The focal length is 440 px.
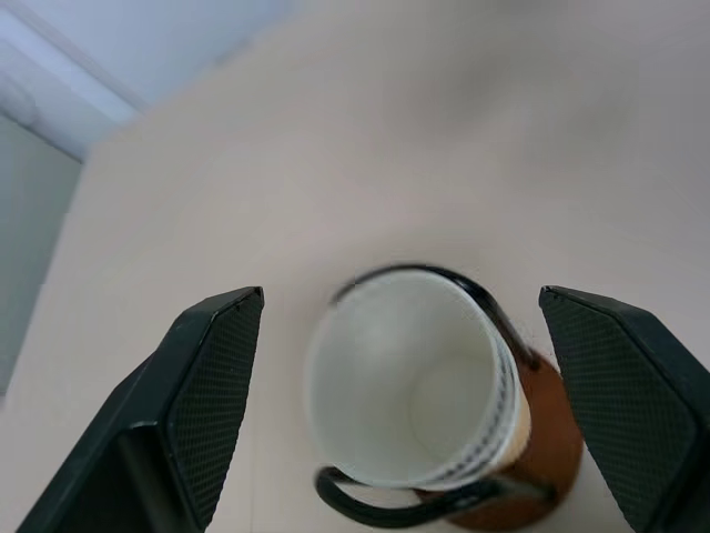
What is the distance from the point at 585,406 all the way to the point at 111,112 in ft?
2.995

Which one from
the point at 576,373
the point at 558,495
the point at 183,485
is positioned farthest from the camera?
the point at 558,495

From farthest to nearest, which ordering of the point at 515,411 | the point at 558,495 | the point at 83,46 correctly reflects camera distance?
the point at 83,46, the point at 558,495, the point at 515,411

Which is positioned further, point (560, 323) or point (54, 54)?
point (54, 54)

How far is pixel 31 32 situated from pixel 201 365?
876mm

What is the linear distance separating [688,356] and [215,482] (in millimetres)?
78

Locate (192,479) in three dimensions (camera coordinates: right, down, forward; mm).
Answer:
(-24, 31, 64)

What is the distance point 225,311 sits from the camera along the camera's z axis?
8.0cm

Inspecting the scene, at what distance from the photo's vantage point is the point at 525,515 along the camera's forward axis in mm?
204

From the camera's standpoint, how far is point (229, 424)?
7.8 centimetres

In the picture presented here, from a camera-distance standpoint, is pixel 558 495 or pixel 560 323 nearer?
pixel 560 323

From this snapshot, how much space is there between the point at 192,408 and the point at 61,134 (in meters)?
0.965

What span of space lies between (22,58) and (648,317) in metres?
0.944

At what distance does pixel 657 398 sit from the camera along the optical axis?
2.50 inches

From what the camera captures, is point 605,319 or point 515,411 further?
point 515,411

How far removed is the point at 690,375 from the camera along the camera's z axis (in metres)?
0.063

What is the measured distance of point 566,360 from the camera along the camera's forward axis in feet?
0.306

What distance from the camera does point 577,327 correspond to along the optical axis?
0.088 meters

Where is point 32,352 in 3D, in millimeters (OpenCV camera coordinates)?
(-381, 99, 511)

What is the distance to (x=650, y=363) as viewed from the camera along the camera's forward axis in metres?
0.065

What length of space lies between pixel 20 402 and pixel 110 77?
54.3 cm

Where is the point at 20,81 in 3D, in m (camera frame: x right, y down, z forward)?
(-0.574, -0.321, 0.740)

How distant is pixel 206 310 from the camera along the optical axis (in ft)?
0.260
